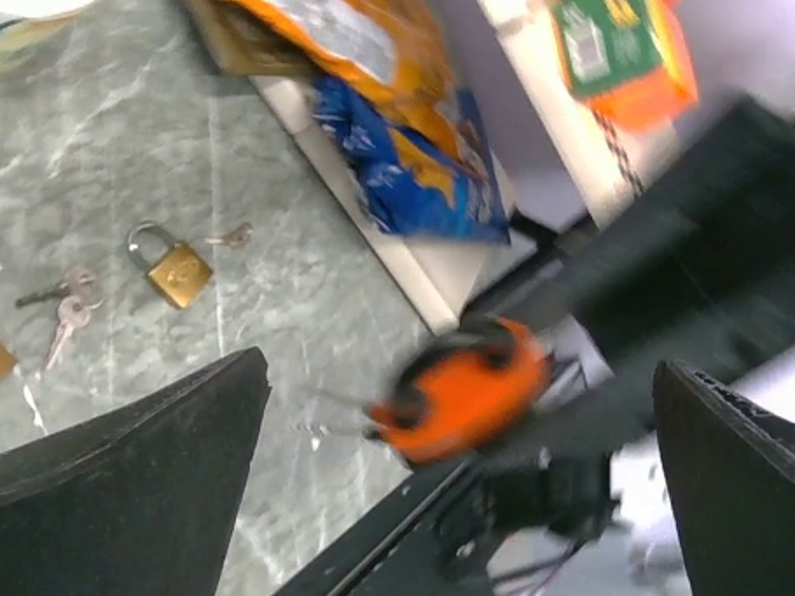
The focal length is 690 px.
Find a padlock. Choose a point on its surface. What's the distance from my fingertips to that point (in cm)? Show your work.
Where the fingertips would meet: at (457, 369), depth ≈ 14.9 cm
Padlock: at (179, 275), depth ≈ 44.5 cm
Forward = object depth - fingertip depth = 44.5 - 14.9 = 29.6 cm
Right of the fingertips ≈ -19.4 cm
Down from the fingertips ≈ -2.6 cm
Distance = √(forward² + right² + down²) = √(29.6² + (-19.4)² + (-2.6)²) = 35.5 cm
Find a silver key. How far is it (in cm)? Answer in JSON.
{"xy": [74, 313], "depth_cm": 39.2}
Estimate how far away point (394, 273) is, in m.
0.636
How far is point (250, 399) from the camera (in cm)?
14.0
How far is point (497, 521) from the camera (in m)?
0.667
